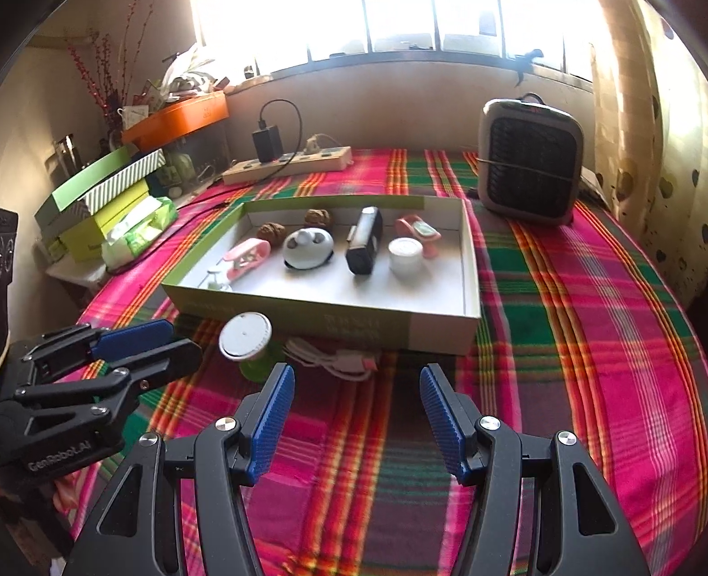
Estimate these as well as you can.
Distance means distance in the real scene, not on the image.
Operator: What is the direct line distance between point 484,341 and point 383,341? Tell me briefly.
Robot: 6.6 centimetres
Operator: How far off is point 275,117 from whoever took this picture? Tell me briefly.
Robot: 55.7 centimetres, roughly.
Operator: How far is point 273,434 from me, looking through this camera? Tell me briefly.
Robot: Somewhere near 8.4 centimetres.
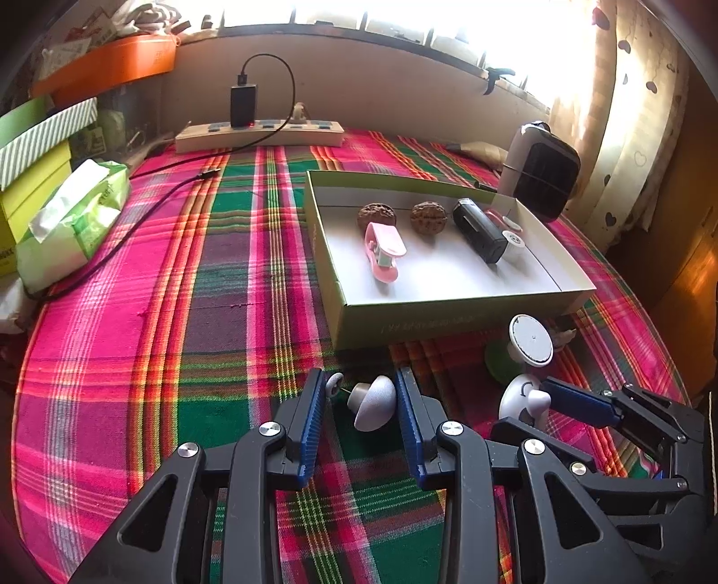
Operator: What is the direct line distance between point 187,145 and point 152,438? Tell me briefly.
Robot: 38.7 centimetres
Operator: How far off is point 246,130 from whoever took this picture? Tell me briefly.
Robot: 31.1 centimetres, roughly.
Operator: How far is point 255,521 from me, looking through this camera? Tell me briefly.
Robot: Somewhere near 4.4 centimetres.
